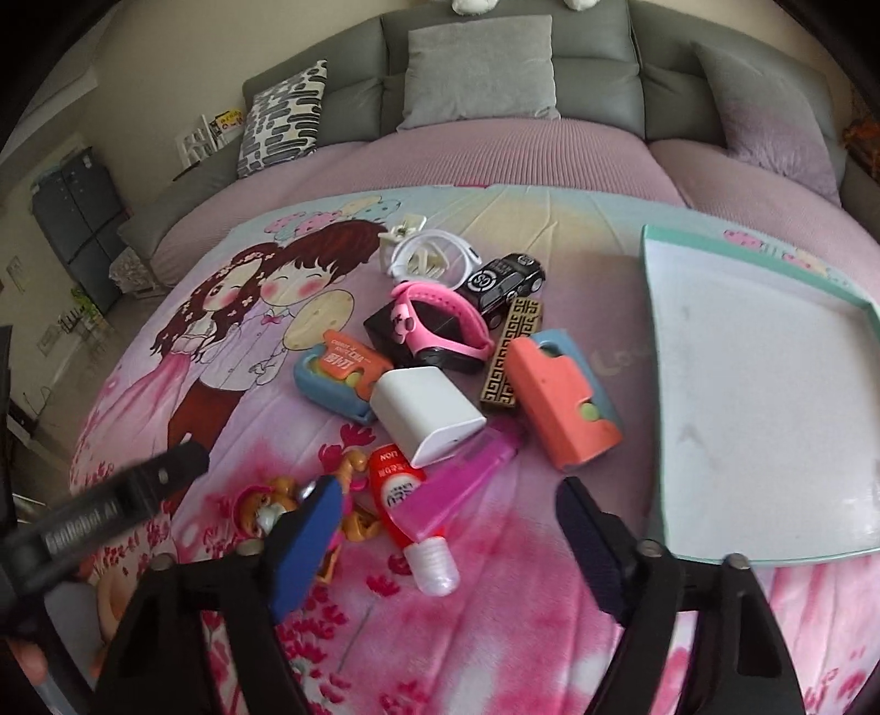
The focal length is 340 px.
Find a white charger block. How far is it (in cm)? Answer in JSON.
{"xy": [427, 413], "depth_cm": 15.0}
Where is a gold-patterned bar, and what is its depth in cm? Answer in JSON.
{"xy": [500, 373], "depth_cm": 18.3}
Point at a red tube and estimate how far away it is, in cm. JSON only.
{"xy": [394, 484], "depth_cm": 15.0}
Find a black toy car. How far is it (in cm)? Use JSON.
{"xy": [506, 281], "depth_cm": 20.8}
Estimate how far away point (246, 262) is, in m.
0.354
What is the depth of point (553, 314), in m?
0.214
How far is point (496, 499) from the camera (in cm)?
15.3
